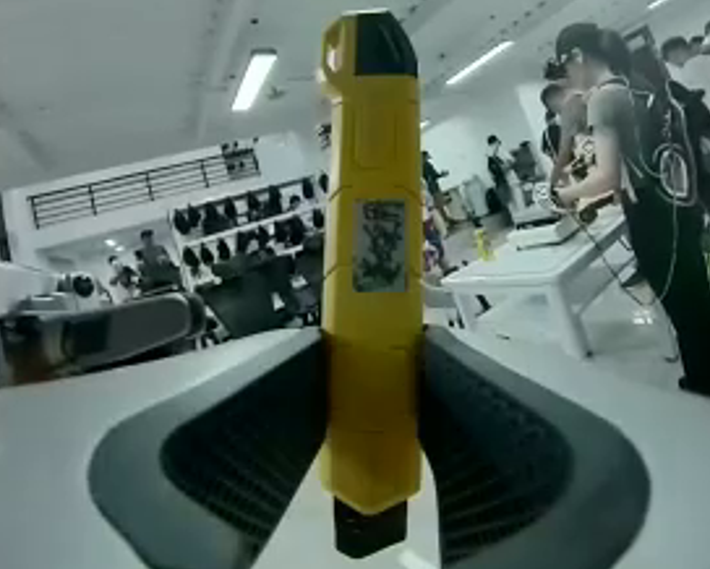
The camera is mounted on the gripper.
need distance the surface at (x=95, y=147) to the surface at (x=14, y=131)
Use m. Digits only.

1.12

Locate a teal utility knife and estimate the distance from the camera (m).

Not found

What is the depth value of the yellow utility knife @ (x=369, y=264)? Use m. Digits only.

0.10

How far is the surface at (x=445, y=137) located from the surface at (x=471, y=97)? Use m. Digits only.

0.54

